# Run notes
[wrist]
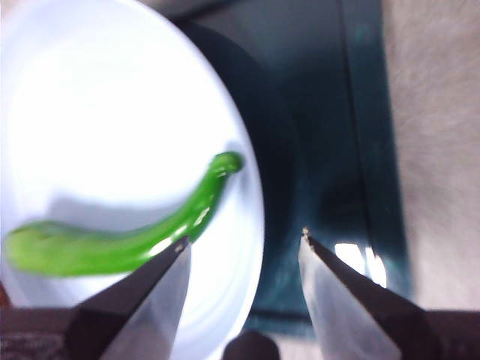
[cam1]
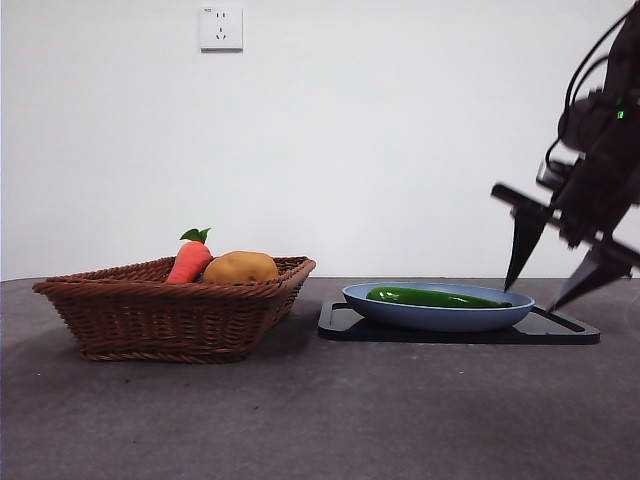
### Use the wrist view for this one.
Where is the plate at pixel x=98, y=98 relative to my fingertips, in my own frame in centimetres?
Go 8.2 cm left, 4.6 cm up and 7.7 cm forward.

